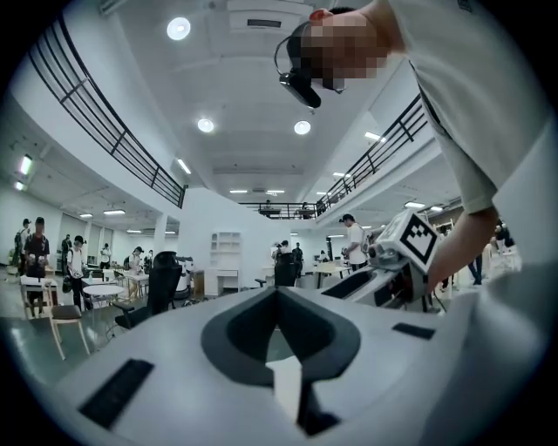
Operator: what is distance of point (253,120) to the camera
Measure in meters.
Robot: about 4.206 meters
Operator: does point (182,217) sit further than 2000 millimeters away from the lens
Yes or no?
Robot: yes
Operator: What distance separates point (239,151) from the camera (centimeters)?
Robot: about 570.1 centimeters
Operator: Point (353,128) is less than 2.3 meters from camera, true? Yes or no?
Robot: no
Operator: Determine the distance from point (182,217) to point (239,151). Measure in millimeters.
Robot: about 3946 millimeters
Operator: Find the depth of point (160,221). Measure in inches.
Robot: about 121.1 inches
